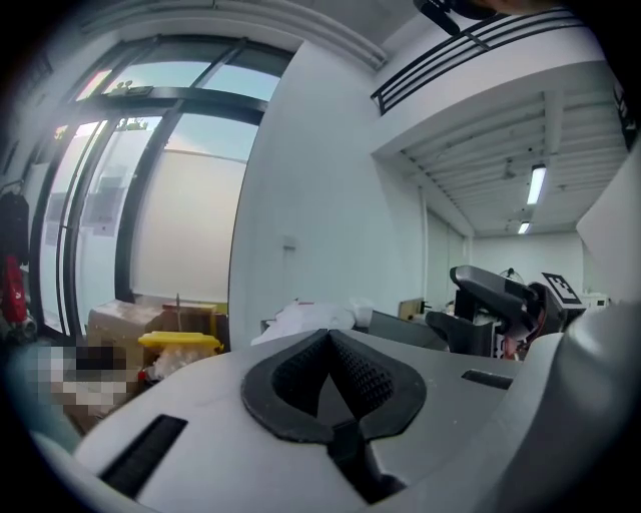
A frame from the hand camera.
(1) Estimate the camera's range to pixel column 240, row 258. (Unit: m) Reply in plain English.
Solution: 0.895m, roughly.
(2) Depth of pixel column 319, row 145 from the viewer (m)? Reply in plain English.
Solution: Maybe 1.204m.
(3) I need to know which of pixel column 242, row 141 and pixel column 244, row 325 is farther from the camera. Reply in plain English.
Solution: Pixel column 242, row 141 is the more distant one.
